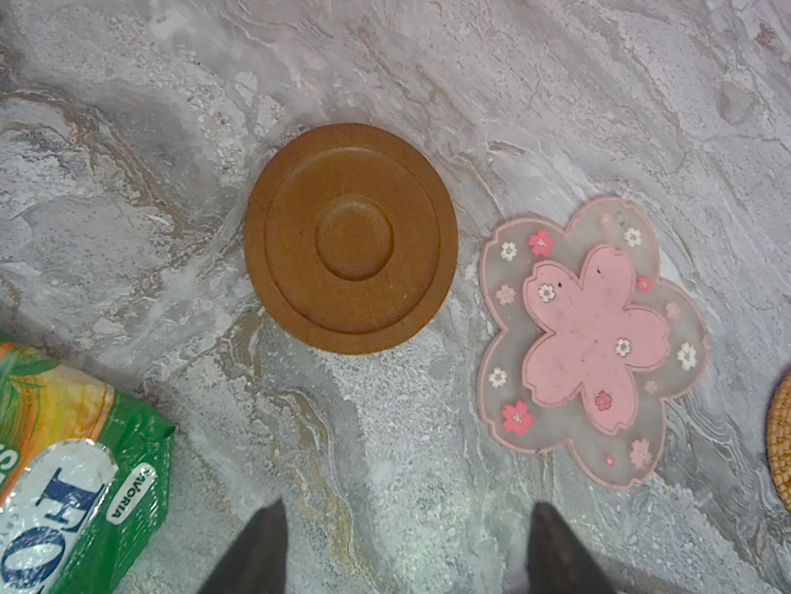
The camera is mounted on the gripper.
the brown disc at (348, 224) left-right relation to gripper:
left
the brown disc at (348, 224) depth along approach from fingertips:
0.176 meters
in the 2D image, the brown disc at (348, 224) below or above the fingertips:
above
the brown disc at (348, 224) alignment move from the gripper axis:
left: 0.030 meters, then down: 0.028 meters
